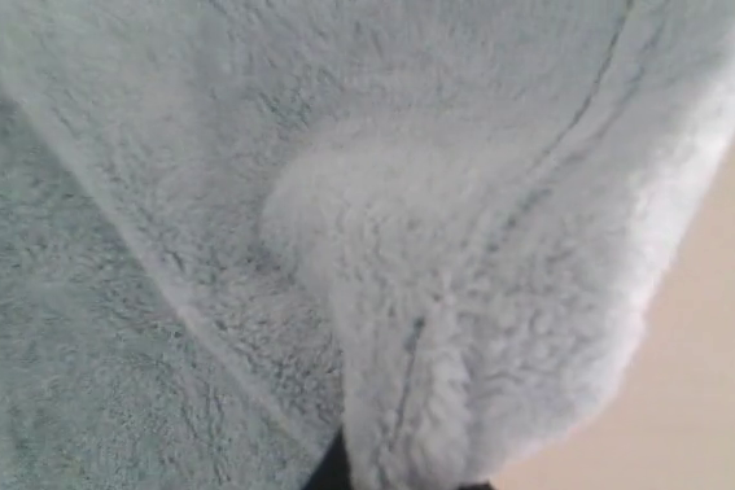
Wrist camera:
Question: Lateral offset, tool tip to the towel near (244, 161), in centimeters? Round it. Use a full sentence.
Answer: For the fingers to line up with the towel near (244, 161), the hand should shift 3 cm left.

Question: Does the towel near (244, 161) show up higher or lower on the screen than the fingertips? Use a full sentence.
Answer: The towel near (244, 161) is higher in the camera image.

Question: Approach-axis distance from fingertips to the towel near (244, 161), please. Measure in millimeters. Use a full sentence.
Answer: The approach-axis offset between the TCP and the towel near (244, 161) is 36 mm.

